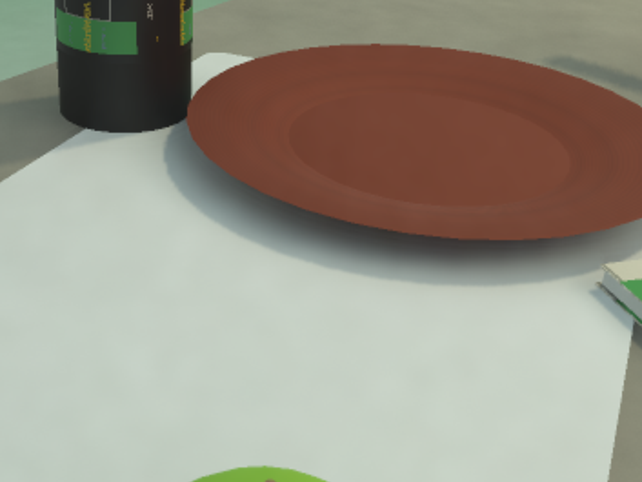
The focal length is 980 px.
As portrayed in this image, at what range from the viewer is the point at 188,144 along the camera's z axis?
522 mm

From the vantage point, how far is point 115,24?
49.9cm

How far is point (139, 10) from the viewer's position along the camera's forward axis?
498 millimetres

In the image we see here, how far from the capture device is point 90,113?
526 millimetres
